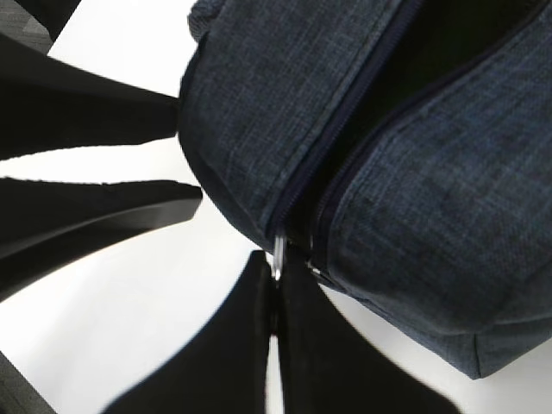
**what is distance of point (x=141, y=155) to the camera
Roughly is fine.**
I'd estimate 449 millimeters.

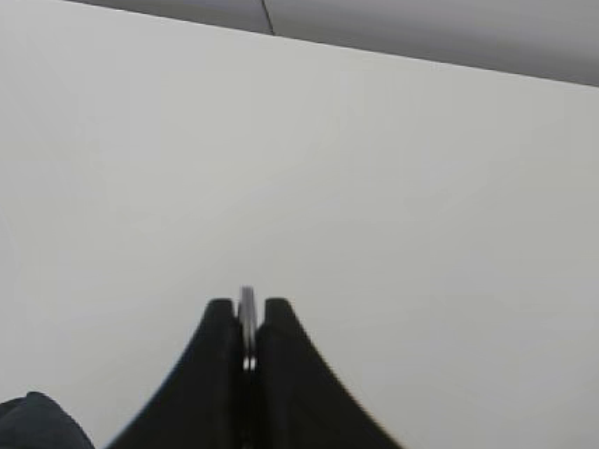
**what is distance of point (x=279, y=357) to the camera
Roughly is fine.**
I'd estimate 95 millimeters.

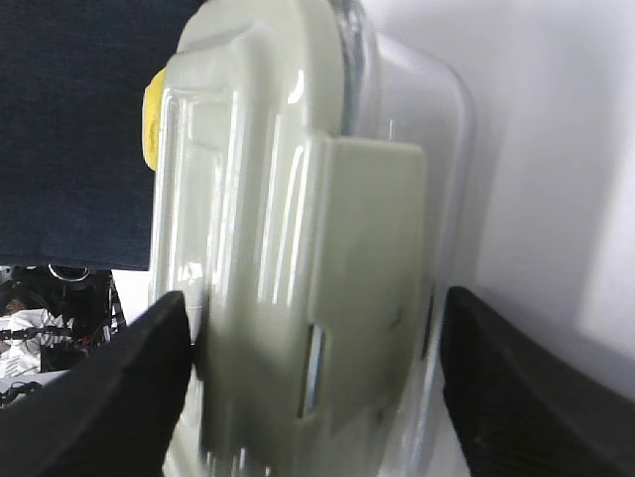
**what is distance of point (x=469, y=399) to the camera
Roughly is fine.**
I'd estimate 103 millimeters.

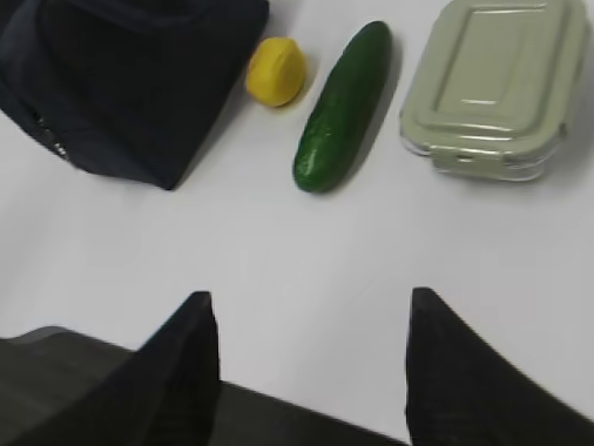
**what is distance of point (x=36, y=295) to the camera
Roughly is fine.**
I'd estimate 517 millimeters.

